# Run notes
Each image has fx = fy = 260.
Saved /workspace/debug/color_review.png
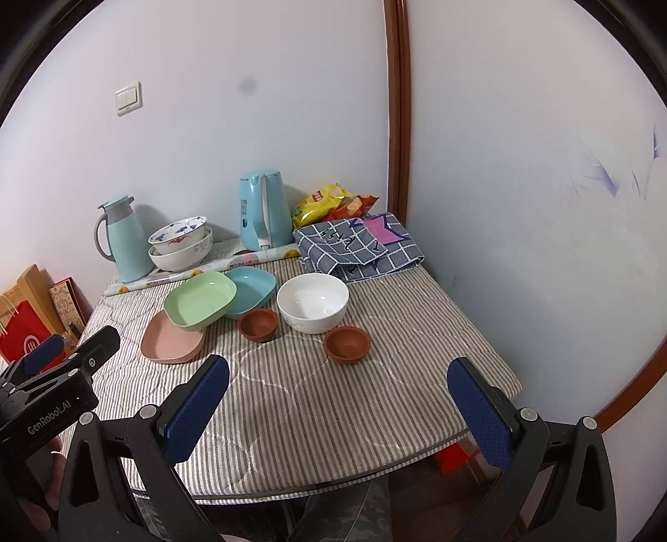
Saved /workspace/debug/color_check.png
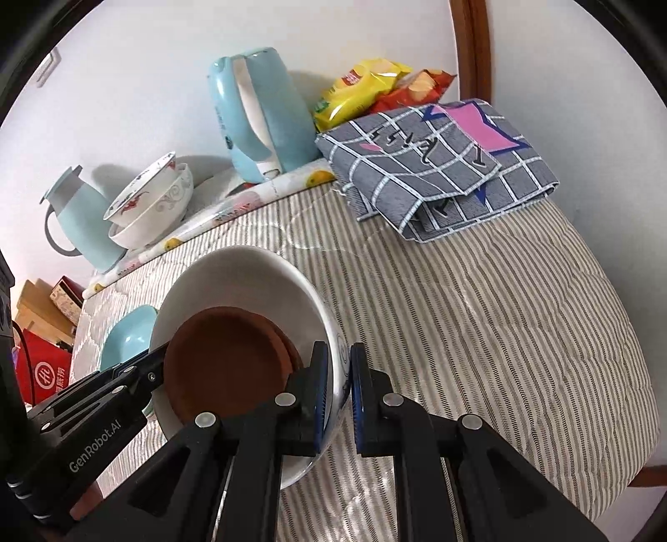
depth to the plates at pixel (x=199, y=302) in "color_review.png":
45.2 cm
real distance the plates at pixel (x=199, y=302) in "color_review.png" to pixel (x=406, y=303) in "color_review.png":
40.8 cm
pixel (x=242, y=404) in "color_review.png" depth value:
32.3 cm
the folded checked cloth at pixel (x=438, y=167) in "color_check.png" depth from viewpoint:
25.5 cm
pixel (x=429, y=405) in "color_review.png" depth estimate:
32.0 cm
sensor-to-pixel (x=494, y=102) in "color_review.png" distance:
35.0 cm
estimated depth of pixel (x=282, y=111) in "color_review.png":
59.3 cm
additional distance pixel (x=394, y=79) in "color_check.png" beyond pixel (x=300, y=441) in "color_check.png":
22.2 cm
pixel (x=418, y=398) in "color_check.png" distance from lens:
17.7 cm
